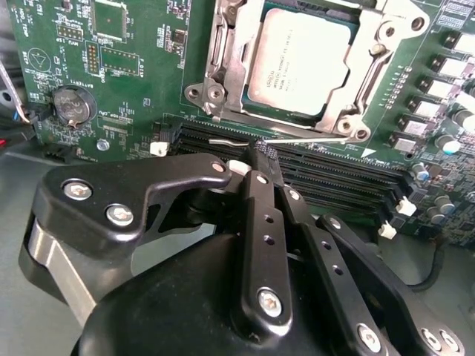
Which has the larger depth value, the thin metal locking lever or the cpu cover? thin metal locking lever
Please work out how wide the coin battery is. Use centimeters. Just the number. 2.3
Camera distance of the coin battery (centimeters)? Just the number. 16.3
